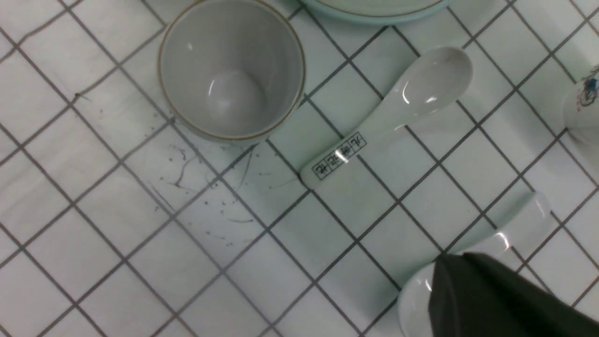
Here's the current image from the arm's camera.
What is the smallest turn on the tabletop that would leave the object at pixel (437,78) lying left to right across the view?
32 deg.
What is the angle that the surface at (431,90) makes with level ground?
29 deg.
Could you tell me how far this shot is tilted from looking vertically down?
8 deg.
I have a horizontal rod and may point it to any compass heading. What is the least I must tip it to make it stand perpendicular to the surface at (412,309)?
89 deg.
